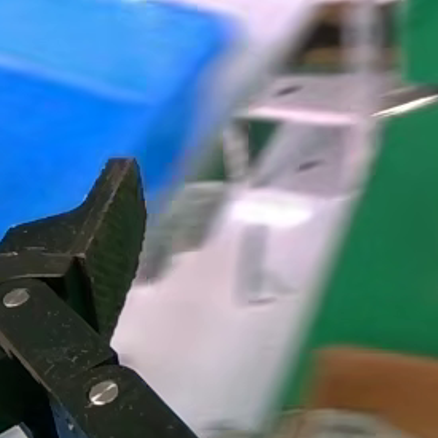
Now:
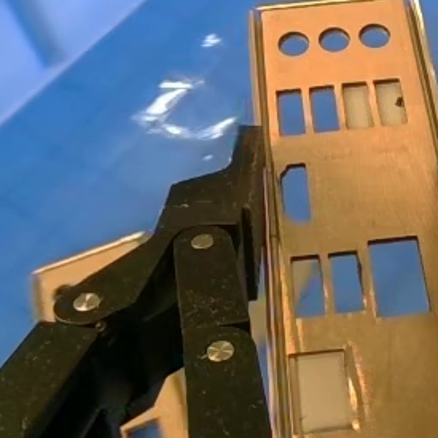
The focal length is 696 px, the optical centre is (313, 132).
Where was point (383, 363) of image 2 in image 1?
out of view
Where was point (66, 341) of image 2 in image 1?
on the gripper
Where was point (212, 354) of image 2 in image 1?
on the gripper
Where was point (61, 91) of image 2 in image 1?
out of view
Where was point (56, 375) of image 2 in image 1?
on the gripper
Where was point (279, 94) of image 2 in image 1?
out of view
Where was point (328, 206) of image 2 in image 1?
out of view
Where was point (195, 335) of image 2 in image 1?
on the gripper
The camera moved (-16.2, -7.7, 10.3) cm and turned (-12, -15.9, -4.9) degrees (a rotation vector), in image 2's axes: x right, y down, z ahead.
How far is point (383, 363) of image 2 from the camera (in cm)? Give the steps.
Same point in image 1: out of view, so can't triangulate
Estimated depth: about 14.3 cm
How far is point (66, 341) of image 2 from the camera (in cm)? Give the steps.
Same point in image 1: it moves with the camera, so can't triangulate
Estimated depth: about 9.8 cm
